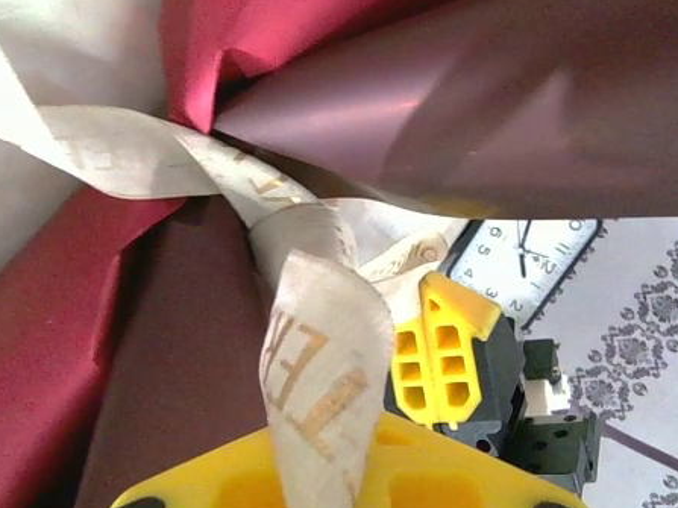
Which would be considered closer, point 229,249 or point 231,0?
point 231,0

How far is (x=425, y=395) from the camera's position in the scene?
0.257 meters

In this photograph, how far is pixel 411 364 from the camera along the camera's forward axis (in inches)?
10.34

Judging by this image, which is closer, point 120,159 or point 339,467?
point 339,467

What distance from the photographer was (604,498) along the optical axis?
0.663 metres

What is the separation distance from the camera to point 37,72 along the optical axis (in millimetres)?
141

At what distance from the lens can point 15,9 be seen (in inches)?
5.02

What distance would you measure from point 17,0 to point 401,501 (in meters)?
0.127

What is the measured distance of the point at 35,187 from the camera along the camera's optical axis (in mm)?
163

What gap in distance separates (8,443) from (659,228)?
2.241 feet

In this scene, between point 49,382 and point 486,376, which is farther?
point 486,376

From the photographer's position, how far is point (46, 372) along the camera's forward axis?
154 mm

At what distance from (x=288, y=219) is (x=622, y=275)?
0.613 metres

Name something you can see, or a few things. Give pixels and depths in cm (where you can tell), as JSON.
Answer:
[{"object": "paper", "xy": [507, 108]}, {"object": "clock", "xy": [514, 267], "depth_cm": 57.8}, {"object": "ribbon", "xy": [311, 367]}]

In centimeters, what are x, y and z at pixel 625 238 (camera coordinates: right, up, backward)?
(32.8, 1.7, -67.8)

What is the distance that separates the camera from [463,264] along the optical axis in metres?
0.598

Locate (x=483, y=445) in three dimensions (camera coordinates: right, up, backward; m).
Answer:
(0.059, -0.078, -0.249)

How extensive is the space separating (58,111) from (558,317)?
652 mm
